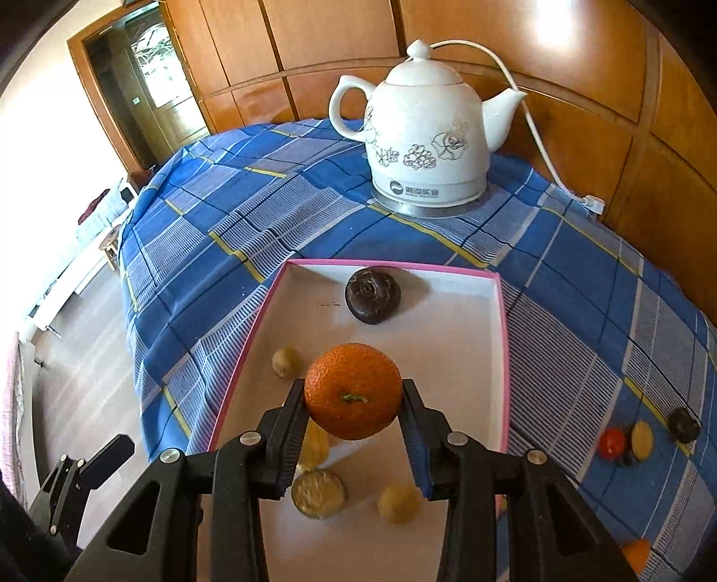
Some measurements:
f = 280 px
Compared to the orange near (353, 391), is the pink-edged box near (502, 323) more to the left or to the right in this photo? right
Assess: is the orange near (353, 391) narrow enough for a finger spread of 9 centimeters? yes
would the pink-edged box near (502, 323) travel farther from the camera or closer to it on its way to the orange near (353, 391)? closer
